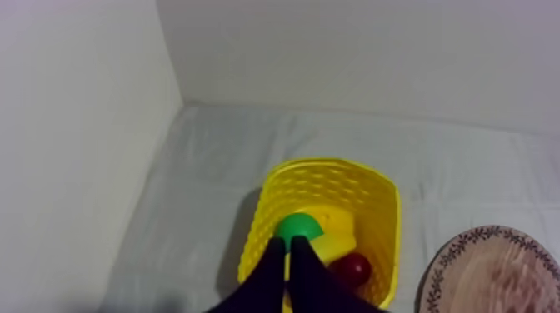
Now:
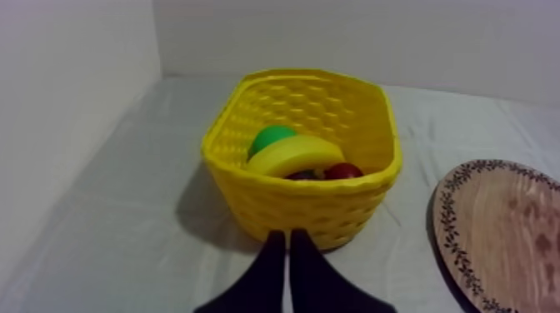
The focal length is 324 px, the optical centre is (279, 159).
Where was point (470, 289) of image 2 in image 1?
out of view
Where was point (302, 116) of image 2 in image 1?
[323, 190]
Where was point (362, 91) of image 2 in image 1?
[379, 182]
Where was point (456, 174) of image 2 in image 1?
[452, 247]
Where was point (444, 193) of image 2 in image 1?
[436, 270]
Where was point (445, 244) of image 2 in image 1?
out of view
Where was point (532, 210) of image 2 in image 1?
[511, 281]
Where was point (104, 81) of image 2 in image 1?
[130, 147]
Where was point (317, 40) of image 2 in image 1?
[337, 75]
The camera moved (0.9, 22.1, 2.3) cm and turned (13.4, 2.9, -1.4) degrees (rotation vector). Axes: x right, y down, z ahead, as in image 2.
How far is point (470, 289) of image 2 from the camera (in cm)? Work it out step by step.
In image 1: out of view, so can't triangulate
Depth by eye: about 25.1 cm
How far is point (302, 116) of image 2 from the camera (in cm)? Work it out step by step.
In image 1: (323, 190)
Lens distortion: small
With the camera's turn undone = (323, 190) rotated by (-13.4, -2.9, 1.4) degrees = (306, 270)
Parallax in y = 270 - 116 = 154 px
Pixels from centre = 270 - 159 = 111 px
Depth = (focal length * move down - pixels from centre * move ahead) / parallax = (324 * 22.1 - 111 * 2.3) / 154 = (7160.4 - 255.3) / 154 = 6905.1 / 154 = 44.8 cm
